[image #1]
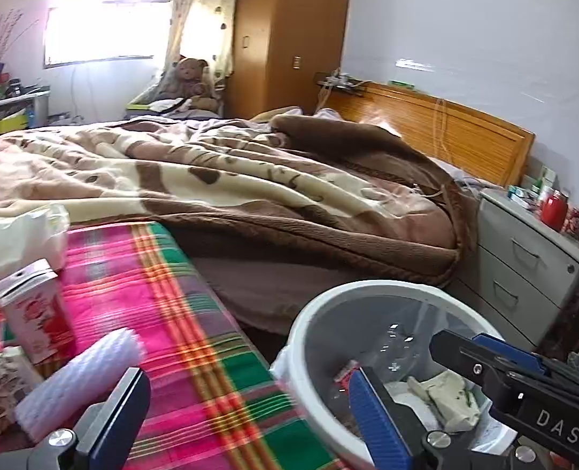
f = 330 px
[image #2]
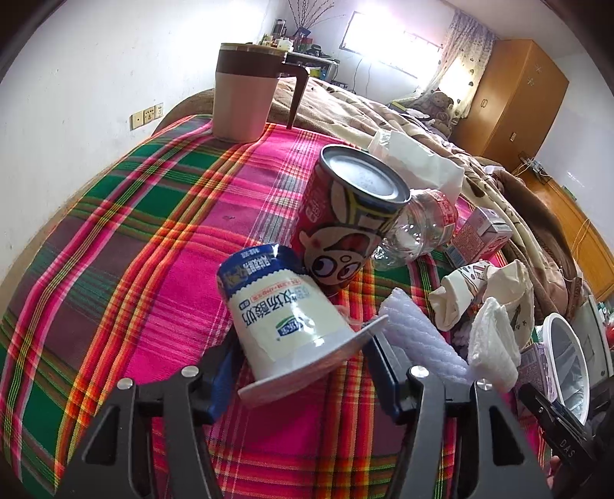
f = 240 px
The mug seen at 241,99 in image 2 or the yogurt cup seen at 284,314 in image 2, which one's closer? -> The yogurt cup.
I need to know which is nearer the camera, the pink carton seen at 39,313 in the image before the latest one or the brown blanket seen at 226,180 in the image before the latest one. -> The pink carton.
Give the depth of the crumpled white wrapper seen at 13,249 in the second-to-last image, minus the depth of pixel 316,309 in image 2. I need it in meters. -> 0.163 m.
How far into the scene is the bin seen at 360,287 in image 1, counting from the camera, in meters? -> 0.360 m.
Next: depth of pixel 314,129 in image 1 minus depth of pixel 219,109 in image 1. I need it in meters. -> -1.266 m.
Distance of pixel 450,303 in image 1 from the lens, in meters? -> 0.349 m.
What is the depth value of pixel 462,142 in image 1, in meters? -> 1.276 m.
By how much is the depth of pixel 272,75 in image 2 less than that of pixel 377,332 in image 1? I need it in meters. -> 0.158 m.
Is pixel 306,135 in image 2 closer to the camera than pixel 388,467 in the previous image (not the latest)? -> No.
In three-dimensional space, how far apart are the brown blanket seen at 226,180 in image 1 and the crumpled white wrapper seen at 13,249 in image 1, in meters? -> 0.510 m.
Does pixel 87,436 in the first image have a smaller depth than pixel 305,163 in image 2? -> Yes.
